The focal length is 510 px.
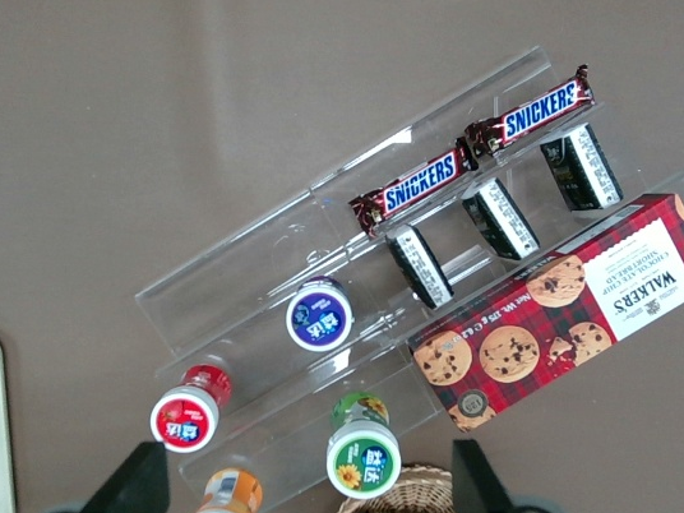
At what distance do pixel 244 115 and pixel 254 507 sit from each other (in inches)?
15.73

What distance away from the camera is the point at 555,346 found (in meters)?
0.42

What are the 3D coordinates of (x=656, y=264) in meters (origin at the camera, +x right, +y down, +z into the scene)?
(0.253, 0.007, 0.408)

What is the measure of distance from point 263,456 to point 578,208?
41.0cm

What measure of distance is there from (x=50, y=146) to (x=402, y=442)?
0.52 meters

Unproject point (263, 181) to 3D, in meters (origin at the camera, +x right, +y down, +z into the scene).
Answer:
(-0.087, -0.083, 0.568)

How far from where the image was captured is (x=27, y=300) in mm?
579

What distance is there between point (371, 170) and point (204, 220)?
0.20 meters

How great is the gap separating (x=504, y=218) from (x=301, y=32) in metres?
0.31

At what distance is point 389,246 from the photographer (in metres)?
0.43

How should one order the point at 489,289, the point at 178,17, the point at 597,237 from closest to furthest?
the point at 597,237 → the point at 489,289 → the point at 178,17

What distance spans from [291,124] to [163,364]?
31.0 centimetres

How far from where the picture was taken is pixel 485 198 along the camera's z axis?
410 mm

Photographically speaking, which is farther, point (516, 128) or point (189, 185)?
point (189, 185)

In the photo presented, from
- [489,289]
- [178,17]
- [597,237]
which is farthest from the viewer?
[178,17]

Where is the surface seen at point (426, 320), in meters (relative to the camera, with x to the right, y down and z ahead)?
(0.080, 0.061, 0.477)

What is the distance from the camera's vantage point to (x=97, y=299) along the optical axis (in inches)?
22.78

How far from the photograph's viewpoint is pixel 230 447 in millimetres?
546

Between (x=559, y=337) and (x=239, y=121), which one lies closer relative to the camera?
(x=559, y=337)

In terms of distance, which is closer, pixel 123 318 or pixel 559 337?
pixel 559 337

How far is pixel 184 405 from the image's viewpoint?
41.7cm

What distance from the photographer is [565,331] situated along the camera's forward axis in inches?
16.31

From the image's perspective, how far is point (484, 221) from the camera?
1.403 ft
